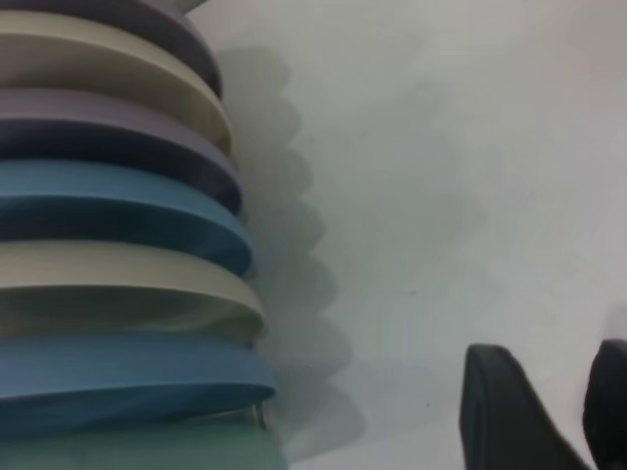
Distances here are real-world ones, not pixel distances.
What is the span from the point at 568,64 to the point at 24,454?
1.021ft

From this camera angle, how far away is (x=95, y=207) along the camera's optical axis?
251mm

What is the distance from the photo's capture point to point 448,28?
35.5 cm

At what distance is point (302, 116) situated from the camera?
392 millimetres

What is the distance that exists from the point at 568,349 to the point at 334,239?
14.3 centimetres

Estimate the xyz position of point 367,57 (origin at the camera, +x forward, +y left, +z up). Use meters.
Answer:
(0.377, -0.037, 0.115)

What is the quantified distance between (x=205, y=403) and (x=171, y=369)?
0.033m

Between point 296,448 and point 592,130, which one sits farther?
point 296,448

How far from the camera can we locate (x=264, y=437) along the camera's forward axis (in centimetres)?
28.7

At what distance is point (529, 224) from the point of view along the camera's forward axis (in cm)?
31.5

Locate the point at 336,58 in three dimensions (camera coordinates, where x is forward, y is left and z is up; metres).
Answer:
(0.388, -0.018, 0.118)

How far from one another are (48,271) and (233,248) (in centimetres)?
10.8

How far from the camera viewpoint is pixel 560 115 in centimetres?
31.7

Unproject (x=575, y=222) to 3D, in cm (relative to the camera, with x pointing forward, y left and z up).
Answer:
(30.5, -13.5, 0.9)

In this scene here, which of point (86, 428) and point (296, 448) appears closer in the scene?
point (86, 428)

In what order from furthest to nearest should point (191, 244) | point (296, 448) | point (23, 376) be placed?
1. point (296, 448)
2. point (191, 244)
3. point (23, 376)

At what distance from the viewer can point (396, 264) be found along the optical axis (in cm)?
34.5

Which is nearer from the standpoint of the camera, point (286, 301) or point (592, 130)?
point (592, 130)

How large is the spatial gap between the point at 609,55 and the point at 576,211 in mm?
83

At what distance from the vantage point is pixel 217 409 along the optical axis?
11.04 inches

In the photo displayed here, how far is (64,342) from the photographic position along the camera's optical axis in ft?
0.736

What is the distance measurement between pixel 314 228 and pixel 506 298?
0.401 feet

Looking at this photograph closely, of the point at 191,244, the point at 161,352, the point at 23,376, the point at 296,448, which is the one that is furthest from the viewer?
the point at 296,448
